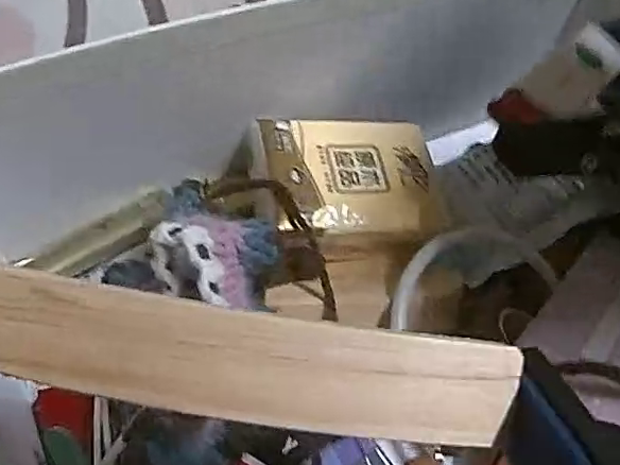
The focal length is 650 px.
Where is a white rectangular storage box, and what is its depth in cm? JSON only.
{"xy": [34, 148], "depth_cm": 22.1}
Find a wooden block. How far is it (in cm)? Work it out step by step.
Pixel: (123, 344)
Endpoints: (219, 417), (235, 312)
Size in the image = √((235 - 219)² + (417 - 312)²) = 106 px
Actual size ≈ 1.7 cm
Depth = focal length · actual size / size in the image = 650 · 1.7 / 106 = 10.4 cm
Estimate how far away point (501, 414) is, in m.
0.096
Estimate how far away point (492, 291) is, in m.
0.232
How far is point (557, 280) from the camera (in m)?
0.224
